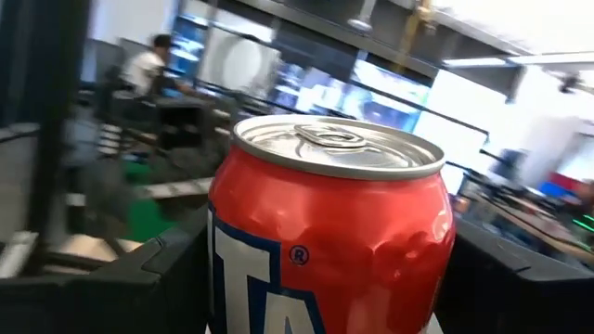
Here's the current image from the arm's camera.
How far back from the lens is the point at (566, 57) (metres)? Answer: 3.43 m
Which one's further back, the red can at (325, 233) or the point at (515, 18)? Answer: the point at (515, 18)
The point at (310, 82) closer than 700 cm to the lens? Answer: yes
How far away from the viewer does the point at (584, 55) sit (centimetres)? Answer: 332 cm
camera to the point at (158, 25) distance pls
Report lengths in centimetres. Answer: 313 cm
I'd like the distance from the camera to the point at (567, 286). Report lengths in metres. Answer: 0.05 m
